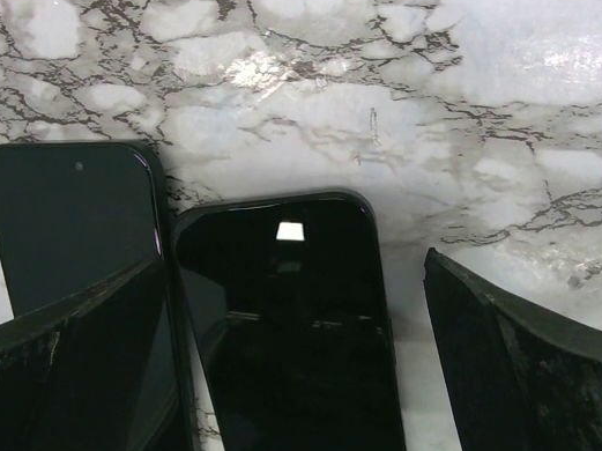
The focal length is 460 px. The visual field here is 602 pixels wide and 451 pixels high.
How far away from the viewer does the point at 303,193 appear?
14.9 centimetres

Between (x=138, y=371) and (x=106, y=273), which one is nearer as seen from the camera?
(x=138, y=371)

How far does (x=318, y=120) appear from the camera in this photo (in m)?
0.146

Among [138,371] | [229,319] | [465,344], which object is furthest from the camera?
[229,319]

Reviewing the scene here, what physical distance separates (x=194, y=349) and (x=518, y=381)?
12.9 cm

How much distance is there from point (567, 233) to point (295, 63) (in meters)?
0.101

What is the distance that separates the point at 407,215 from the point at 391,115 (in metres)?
0.033

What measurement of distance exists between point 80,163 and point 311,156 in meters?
0.080

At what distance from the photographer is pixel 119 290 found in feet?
0.386

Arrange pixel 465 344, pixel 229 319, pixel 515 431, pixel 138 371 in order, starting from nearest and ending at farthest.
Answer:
pixel 515 431
pixel 465 344
pixel 138 371
pixel 229 319

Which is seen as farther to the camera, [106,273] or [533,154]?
[106,273]

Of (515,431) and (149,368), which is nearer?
(515,431)

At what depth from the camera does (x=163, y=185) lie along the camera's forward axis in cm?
15.9

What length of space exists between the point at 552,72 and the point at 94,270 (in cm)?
16.7

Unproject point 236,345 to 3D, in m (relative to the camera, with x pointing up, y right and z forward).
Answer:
(-0.043, -0.023, 0.166)

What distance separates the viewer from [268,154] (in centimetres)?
15.2

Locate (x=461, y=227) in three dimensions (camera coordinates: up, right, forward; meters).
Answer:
(0.000, 0.052, 0.146)

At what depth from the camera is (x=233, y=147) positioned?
0.506 ft

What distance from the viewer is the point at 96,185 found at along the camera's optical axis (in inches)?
6.22

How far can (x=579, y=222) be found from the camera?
0.453 ft

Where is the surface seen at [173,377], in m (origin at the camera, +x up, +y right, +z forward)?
(-0.058, -0.049, 0.178)

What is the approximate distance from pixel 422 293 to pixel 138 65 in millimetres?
124

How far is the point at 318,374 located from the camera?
0.536 feet
